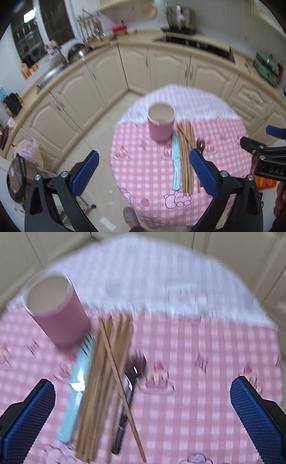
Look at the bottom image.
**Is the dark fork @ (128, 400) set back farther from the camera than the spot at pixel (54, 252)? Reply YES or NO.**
NO

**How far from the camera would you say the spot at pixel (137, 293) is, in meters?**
Roughly 0.409 meters from the viewpoint.

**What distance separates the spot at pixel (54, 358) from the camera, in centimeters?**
Around 36.7 centimeters.

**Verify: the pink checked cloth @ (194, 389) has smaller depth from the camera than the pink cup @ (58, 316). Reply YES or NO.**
NO

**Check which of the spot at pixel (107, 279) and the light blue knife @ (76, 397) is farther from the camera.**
The spot at pixel (107, 279) is deeper.

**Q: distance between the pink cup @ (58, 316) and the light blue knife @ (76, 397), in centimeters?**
About 13.5 centimeters, straight-line.

